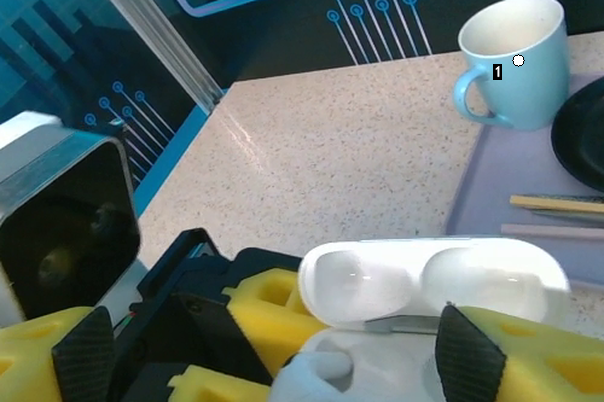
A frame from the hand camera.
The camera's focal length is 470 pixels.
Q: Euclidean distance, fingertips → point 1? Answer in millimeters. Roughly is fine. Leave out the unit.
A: 372
